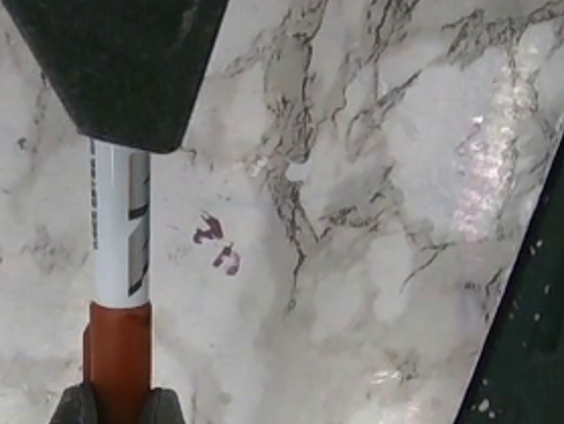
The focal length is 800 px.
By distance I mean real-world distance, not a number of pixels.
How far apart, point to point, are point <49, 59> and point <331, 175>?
17.7 centimeters

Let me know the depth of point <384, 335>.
25.6 centimeters

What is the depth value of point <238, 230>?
25.7 centimeters

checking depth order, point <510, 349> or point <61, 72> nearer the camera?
point <61, 72>

